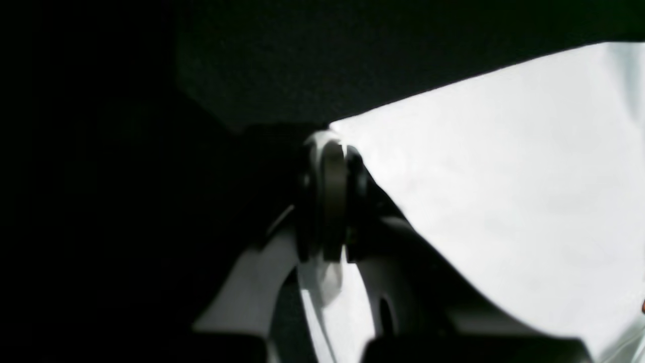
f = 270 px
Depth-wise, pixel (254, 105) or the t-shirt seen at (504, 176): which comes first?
pixel (254, 105)

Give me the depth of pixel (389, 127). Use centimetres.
around 13.4 cm

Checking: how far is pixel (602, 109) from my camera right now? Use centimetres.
around 16.1 cm

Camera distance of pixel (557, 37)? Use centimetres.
around 14.7 cm

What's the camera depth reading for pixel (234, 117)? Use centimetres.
around 11.7 cm

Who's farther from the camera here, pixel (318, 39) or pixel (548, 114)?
pixel (548, 114)

